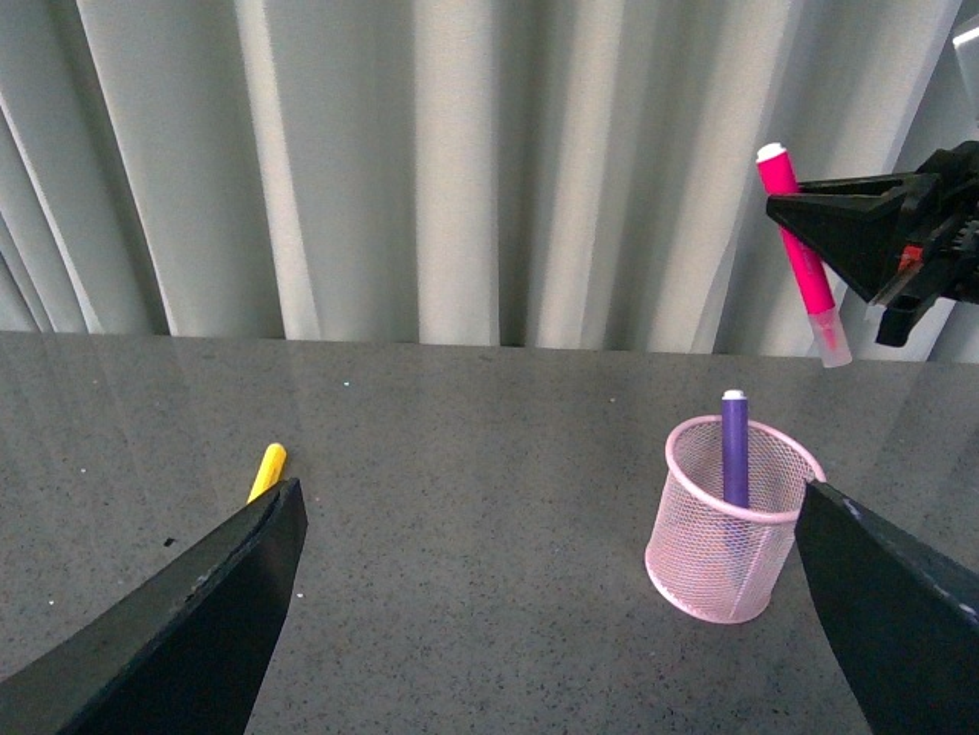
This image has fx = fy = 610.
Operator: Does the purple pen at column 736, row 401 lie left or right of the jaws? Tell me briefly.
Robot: Right.
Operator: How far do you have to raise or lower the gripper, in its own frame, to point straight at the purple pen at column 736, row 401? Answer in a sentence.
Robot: Move the gripper 12.8 cm down.
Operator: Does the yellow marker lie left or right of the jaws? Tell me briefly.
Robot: Left.
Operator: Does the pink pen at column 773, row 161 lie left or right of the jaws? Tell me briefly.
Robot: Right.
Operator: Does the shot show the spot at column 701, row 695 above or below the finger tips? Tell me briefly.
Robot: The spot at column 701, row 695 appears below the finger tips in the shot.
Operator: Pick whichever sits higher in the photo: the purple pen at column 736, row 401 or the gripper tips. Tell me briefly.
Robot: The purple pen at column 736, row 401 is higher in the photo.
